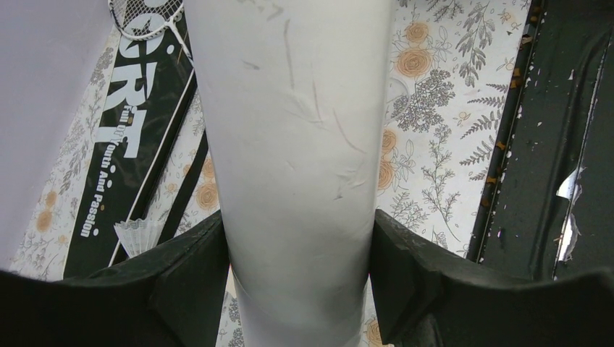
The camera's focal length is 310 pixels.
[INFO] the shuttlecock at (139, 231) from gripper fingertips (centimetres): 39.1
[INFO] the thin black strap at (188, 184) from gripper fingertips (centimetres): 35.4
